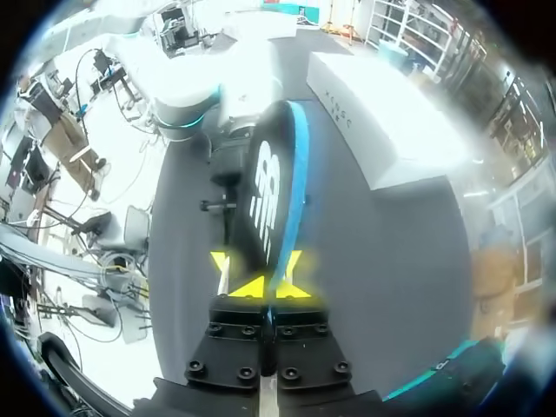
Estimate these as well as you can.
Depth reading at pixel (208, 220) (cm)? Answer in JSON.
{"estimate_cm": 28.7}
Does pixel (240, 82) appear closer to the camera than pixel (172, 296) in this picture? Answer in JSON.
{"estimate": true}
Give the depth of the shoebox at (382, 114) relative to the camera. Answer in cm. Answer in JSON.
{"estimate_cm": 24.2}
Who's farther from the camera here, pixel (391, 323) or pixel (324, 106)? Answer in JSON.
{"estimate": "pixel (324, 106)"}
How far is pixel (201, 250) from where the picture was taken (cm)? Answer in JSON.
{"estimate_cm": 26.8}
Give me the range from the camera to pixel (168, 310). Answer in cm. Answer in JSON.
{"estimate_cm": 23.0}
